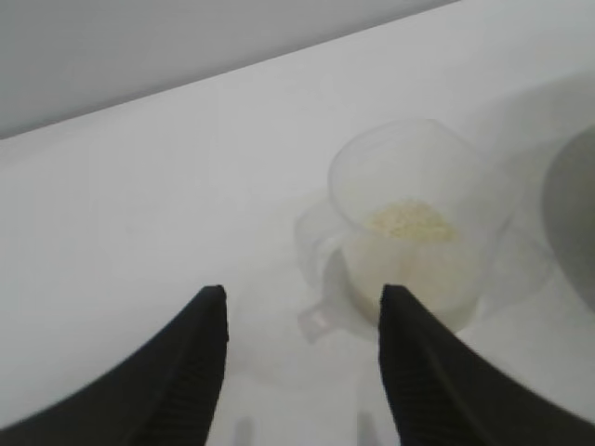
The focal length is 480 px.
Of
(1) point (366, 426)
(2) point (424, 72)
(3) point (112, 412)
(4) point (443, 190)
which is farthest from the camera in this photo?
(2) point (424, 72)

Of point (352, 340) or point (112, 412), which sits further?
point (352, 340)

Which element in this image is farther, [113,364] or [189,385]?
[113,364]

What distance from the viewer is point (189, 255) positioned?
0.920 ft

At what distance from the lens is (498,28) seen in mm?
409

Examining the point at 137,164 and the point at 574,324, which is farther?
the point at 137,164

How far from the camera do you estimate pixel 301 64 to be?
0.42 metres

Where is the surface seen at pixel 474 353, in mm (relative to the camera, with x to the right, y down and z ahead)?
(32, 27, 90)

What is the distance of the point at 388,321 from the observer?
0.371 feet

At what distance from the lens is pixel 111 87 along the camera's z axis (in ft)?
1.32

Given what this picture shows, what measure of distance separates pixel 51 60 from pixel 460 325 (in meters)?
0.35

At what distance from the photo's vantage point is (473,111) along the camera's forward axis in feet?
1.08

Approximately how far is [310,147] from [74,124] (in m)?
0.21

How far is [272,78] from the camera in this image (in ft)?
1.34

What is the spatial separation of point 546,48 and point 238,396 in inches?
13.31

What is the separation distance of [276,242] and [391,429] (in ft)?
0.39

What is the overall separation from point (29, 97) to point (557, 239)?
15.29 inches

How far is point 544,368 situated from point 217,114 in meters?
0.28

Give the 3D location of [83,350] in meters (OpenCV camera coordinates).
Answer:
(-0.113, 0.072, 0.248)

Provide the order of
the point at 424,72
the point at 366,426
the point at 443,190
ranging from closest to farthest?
the point at 366,426 → the point at 443,190 → the point at 424,72

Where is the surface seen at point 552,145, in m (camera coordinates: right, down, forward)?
(0.151, -0.040, 0.294)

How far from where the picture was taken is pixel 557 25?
1.304 ft

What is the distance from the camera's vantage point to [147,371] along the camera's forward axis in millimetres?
81
